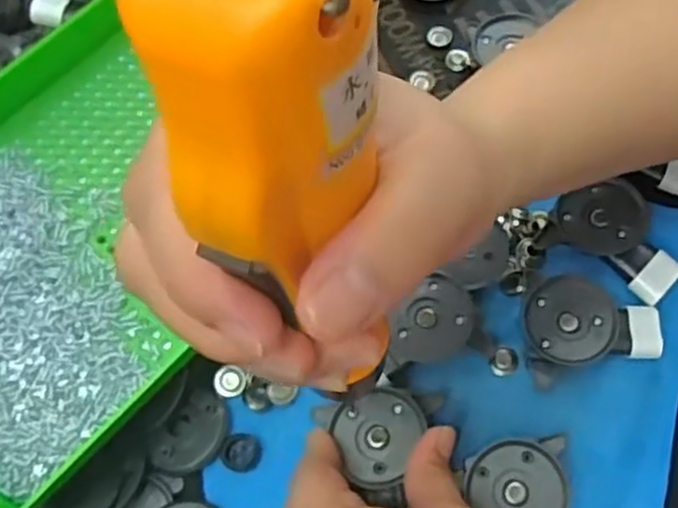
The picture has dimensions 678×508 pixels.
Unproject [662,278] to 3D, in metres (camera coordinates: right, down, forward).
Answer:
(0.153, 0.012, 0.334)

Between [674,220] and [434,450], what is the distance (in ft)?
0.565

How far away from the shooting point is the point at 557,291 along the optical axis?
329 millimetres

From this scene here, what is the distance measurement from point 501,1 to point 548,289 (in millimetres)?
199

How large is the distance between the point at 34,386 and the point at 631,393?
0.859ft

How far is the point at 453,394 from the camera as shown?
13.46 inches

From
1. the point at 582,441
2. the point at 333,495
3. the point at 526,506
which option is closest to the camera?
the point at 333,495

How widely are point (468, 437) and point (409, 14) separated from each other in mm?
253

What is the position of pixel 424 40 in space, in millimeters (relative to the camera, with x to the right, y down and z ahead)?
(51, -125, 434)

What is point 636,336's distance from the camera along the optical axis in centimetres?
33.1

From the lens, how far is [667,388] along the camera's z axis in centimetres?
32.1

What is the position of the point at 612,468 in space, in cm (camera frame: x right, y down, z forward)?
(12.1, 9.5, 31.4)

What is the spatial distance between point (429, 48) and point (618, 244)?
169 millimetres

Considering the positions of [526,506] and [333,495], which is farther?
[526,506]

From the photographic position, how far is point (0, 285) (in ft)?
1.106

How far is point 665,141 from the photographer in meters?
0.266

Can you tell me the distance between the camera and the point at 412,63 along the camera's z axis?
1.412ft

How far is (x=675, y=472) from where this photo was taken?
12.06 inches

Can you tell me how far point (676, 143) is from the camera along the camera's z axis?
0.272 meters

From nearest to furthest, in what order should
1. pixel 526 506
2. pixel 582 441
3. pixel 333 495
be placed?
pixel 333 495 → pixel 526 506 → pixel 582 441

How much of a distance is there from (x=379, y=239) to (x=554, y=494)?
0.658ft
